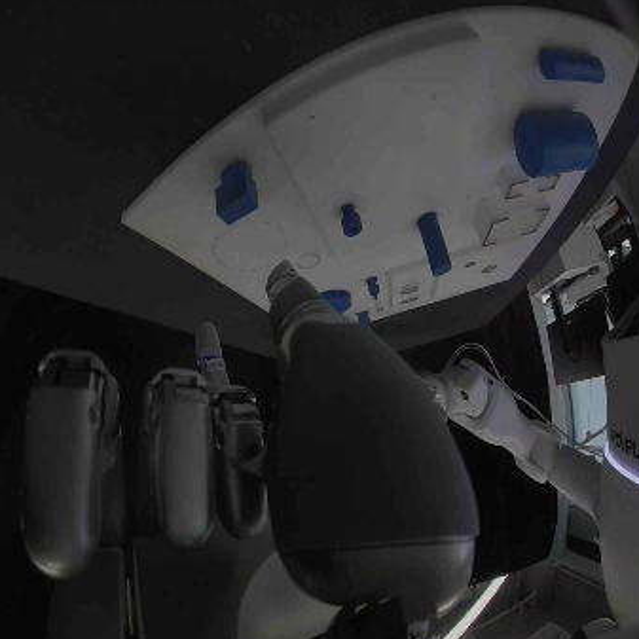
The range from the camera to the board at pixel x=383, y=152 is 13.7 cm.
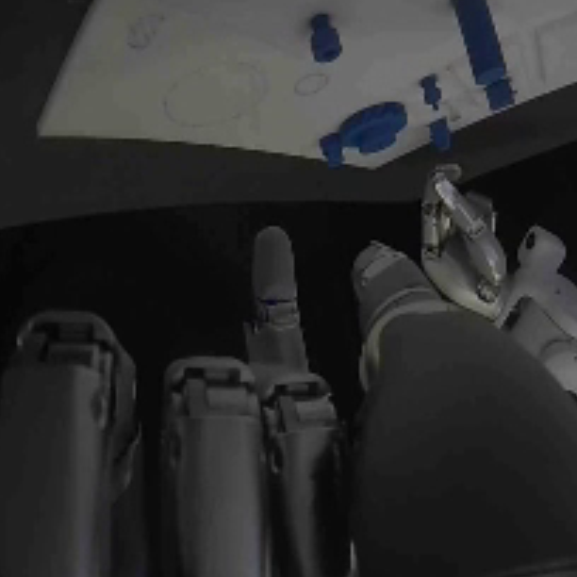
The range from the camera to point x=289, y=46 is 17.1 cm.
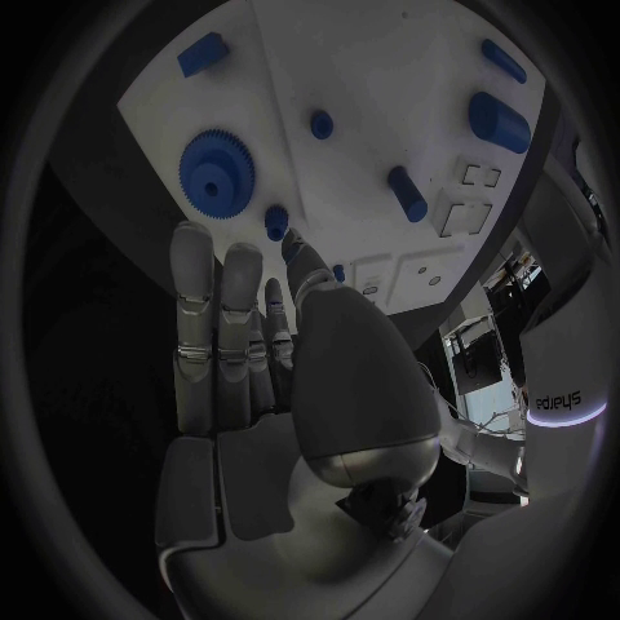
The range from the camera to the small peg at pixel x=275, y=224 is 13.5 cm.
